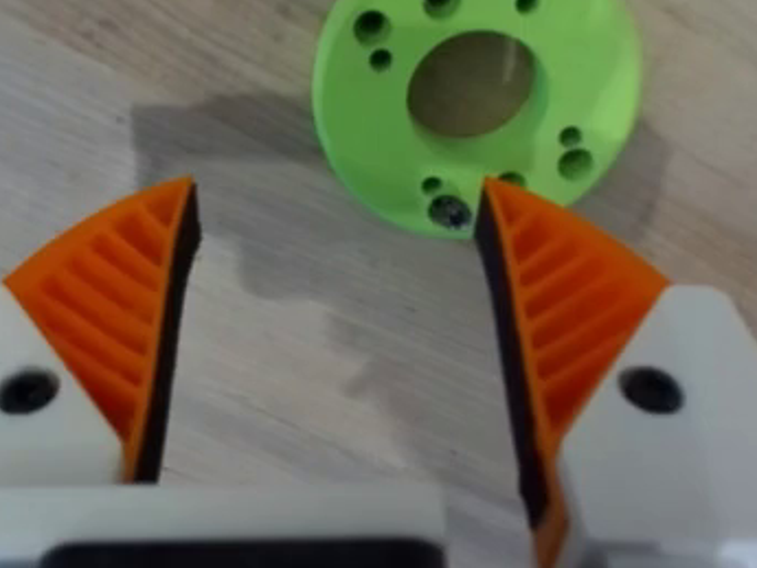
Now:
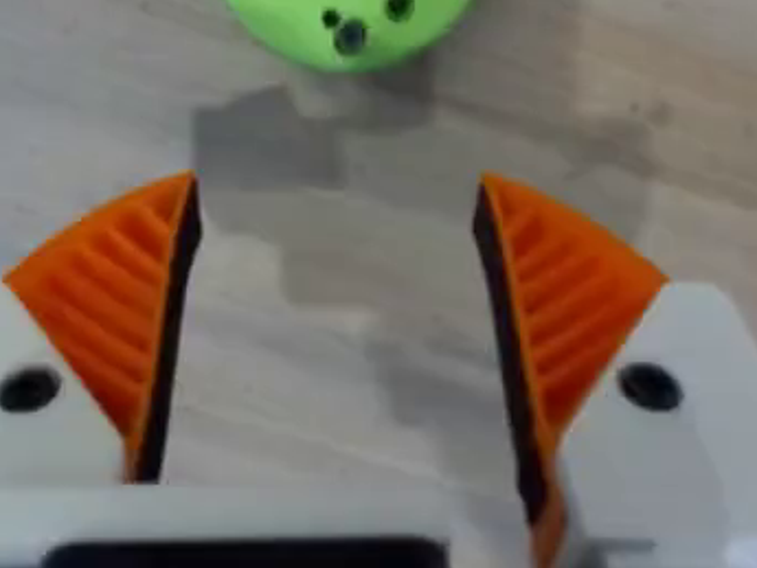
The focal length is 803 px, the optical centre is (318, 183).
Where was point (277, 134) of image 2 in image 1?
[331, 265]
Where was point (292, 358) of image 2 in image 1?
[292, 468]
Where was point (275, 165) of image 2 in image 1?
[321, 294]
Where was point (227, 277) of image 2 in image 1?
[243, 387]
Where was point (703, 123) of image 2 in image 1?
out of view
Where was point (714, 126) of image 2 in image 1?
out of view
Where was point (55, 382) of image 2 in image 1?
on the gripper
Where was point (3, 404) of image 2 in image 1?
on the gripper
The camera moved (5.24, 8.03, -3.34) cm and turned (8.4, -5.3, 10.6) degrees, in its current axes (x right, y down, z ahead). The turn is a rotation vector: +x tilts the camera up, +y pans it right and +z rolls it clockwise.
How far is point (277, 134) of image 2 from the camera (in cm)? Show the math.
Same point in image 1: (331, 265)
Lens distortion: small
With the camera's turn undone = (331, 265) rotated by (-8.4, 5.3, -10.6) degrees = (433, 376)
Disparity in y = 376 - 134 = 242 px
Pixels from centre = 376 - 183 = 193 px
Depth = (focal length × move down - pixels from centre × move ahead) / disparity = (803 × 8.03 - 193 × (-3.34)) / 242 = (6448.09 - (-644.62)) / 242 = 7092.71 / 242 = 29.3 cm
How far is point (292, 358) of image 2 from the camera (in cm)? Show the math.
Same point in image 1: (292, 468)
Lens distortion: small
With the camera's turn undone = (292, 468) rotated by (-8.4, 5.3, -10.6) degrees = (435, 603)
Disparity in y = 603 - 358 = 245 px
Pixels from centre = 603 - 183 = 420 px
Depth = (focal length × move down - pixels from centre × move ahead) / disparity = (803 × 8.03 - 420 × (-3.34)) / 245 = (6448.09 - (-1402.8)) / 245 = 7850.89 / 245 = 32.0 cm
